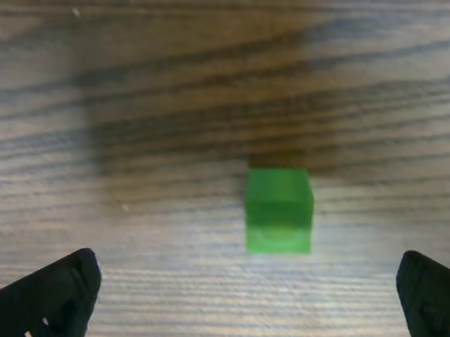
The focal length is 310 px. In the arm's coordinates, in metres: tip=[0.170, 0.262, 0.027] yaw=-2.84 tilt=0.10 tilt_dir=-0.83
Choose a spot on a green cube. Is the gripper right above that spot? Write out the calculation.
Green cube: pixel (278, 186)
Spot straight below the gripper: (252, 234)
Offset right in the picture ~ 0.010 m
Offset up in the picture ~ 0.015 m
Picture right, in the arm's axes = (cos(yaw), sin(yaw)) = (cos(-2.84), sin(-2.84)) = (-0.955, -0.297)
Picture up, in the arm's axes = (-sin(yaw), cos(yaw)) = (0.297, -0.955)
Move = offset right * picture right + offset up * picture up = 0.010 * (-0.955, -0.297) + 0.015 * (0.297, -0.955) = (-0.005, -0.017) m
Target = tip + move = (0.170, 0.262) + (-0.005, -0.017) = (0.165, 0.245) m
Distance to move = sqrt((-0.005)**2 + (-0.017)**2) = 0.018 m
Lined up (within 0.02 m)? 0.018 < 0.02, so yes
